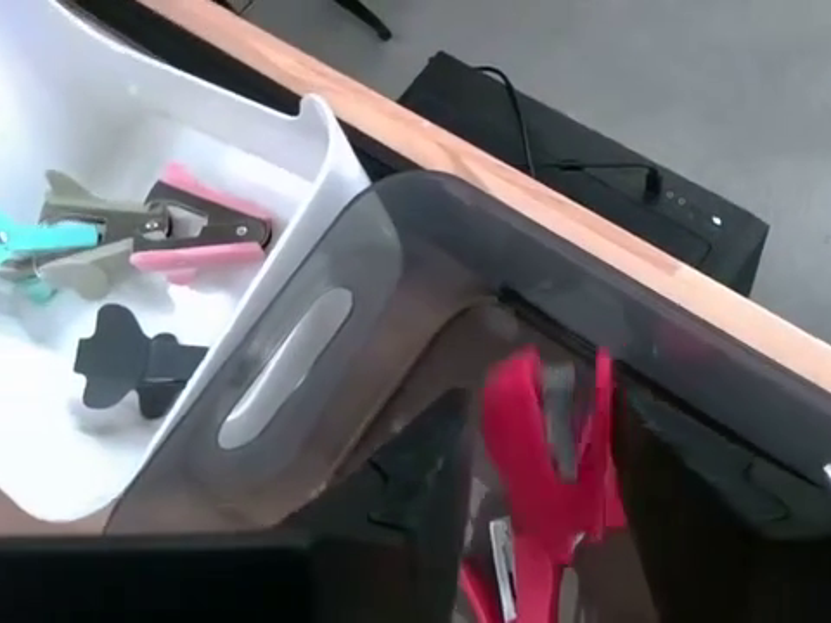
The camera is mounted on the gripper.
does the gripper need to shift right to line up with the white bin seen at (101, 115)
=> no
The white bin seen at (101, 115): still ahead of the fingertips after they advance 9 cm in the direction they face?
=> yes
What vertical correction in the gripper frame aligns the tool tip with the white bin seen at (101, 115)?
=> up: 5.1 cm
